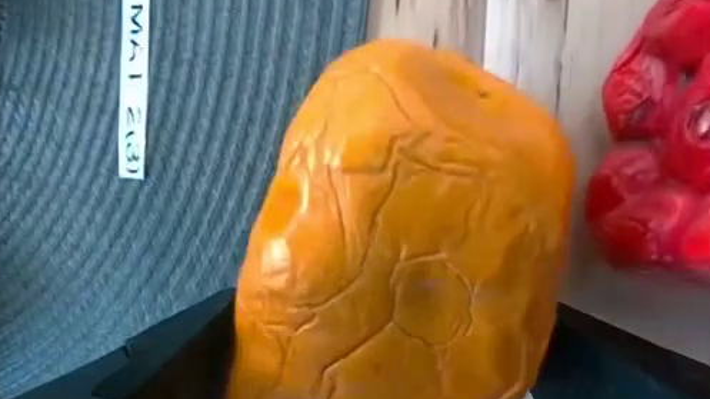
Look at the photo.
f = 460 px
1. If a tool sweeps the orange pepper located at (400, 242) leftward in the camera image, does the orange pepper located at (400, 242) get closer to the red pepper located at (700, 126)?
No
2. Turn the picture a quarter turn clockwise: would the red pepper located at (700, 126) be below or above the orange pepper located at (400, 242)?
Below
